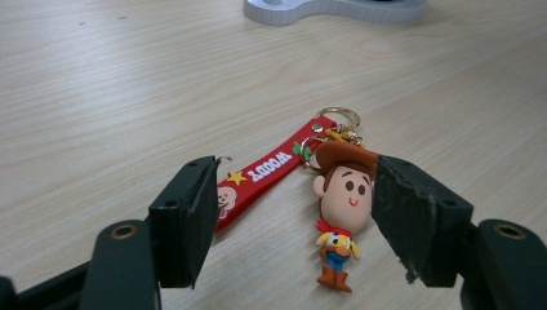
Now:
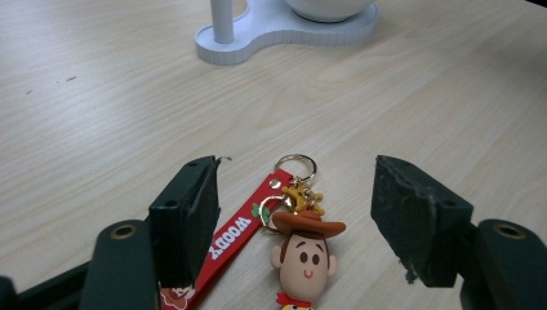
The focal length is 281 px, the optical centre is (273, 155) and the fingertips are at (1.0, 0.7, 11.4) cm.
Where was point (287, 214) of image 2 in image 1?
[335, 143]
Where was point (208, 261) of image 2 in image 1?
[248, 182]
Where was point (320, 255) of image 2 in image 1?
[366, 187]
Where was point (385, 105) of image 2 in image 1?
[430, 79]
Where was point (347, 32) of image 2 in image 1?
[395, 10]
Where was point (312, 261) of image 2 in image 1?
[358, 191]
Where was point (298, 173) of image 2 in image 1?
[341, 122]
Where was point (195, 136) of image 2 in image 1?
[238, 79]
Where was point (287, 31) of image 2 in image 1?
[334, 1]
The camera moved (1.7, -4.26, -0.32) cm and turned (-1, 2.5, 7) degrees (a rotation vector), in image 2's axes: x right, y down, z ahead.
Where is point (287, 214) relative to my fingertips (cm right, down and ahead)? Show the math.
Match in image 1: (335, 143)
Lens distortion: small
Corrected for the turn = (335, 143) rotated by (1, -2.5, -7) degrees = (320, 132)
Parallax in y = 132 - 214 = -82 px
Pixels from centre = 132 - 155 = -23 px
Depth = (focal length × move down - pixels from centre × move ahead) / parallax = (281 × (-4.26) - (-23) × (-0.32)) / (-82) = (-1197.06 - 7.36) / (-82) = -1204.42 / (-82) = 14.7 cm
Right of the camera = (x - centre x) × depth / focal length = (287 - 273) × 14.7 / 281 = 0.7 cm
Down from the camera = (y - centre y) × depth / focal length = (214 - 155) × 14.7 / 281 = 3.1 cm
Offset = (right, down, depth) - fingertips = (0.7, 3.1, 14.7) - (1.0, 0.7, 11.4) = (-0.3, 2.4, 3.3) cm
Would the fingertips close on that exact spot? no
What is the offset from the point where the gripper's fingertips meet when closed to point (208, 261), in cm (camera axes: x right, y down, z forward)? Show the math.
Match in image 1: (248, 182)
Lens distortion: small
Corrected for the turn = (248, 182) rotated by (1, -2.5, -7) degrees = (239, 181)
Parallax in y = 181 - 261 = -80 px
Pixels from centre = 181 - 155 = 26 px
Depth = (focal length × move down - pixels from centre × move ahead) / parallax = (281 × (-4.26) - 26 × (-0.32)) / (-80) = (-1197.06 - (-8.32)) / (-80) = -1188.74 / (-80) = 14.9 cm
Right of the camera = (x - centre x) × depth / focal length = (208 - 273) × 14.9 / 281 = -3.4 cm
Down from the camera = (y - centre y) × depth / focal length = (261 - 155) × 14.9 / 281 = 5.6 cm
Offset = (right, down, depth) - fingertips = (-3.4, 5.6, 14.9) - (1.0, 0.7, 11.4) = (-4.4, 4.9, 3.5) cm
Would the fingertips close on that exact spot? no
